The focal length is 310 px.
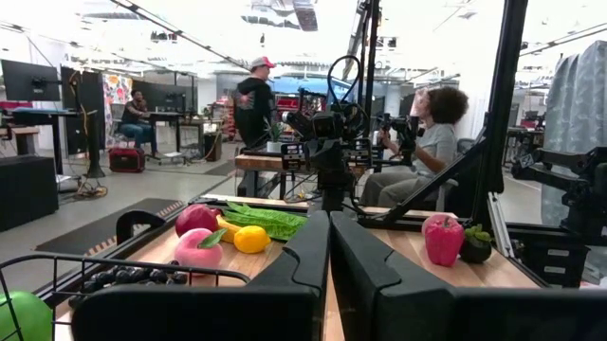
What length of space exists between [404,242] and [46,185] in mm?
3483

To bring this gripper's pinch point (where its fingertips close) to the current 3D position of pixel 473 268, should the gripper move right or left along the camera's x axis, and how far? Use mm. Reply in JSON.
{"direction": "right", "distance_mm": 307}

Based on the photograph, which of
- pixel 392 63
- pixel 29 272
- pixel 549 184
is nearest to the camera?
pixel 549 184

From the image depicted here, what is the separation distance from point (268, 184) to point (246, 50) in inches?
151.39

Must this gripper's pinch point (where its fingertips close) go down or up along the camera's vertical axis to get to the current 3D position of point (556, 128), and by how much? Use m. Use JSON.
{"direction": "up", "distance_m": 0.417}

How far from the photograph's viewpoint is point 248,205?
0.85 metres

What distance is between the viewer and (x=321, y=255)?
7.1 cm

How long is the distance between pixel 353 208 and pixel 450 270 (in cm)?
26.4

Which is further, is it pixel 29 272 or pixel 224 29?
pixel 224 29

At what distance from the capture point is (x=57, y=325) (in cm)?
37.1

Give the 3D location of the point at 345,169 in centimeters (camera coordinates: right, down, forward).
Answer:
(9.5, -1.0, 73.0)

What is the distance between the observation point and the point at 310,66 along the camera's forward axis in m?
5.32

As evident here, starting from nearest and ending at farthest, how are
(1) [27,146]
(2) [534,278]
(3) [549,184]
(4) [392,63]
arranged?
(2) [534,278]
(3) [549,184]
(1) [27,146]
(4) [392,63]

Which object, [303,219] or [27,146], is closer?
[303,219]

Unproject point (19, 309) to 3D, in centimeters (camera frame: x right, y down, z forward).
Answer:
(-30.1, 14.4, 32.1)

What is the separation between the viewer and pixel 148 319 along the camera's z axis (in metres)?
0.04

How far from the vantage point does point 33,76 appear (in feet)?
11.14

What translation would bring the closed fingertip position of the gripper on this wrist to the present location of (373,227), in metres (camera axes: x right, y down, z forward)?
(0.158, 0.116, 0.651)

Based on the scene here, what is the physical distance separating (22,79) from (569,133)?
5.31 m

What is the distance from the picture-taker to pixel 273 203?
0.89m

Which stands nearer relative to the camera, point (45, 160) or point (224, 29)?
point (45, 160)

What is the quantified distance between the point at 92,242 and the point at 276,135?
1.69m

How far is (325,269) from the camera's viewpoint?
0.07 metres

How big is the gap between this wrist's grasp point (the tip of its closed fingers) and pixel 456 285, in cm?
50.3

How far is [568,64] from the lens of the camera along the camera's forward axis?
2.65 metres

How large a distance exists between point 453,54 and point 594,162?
4909 mm

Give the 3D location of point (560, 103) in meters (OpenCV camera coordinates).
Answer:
(2.257, -0.616, 2.694)
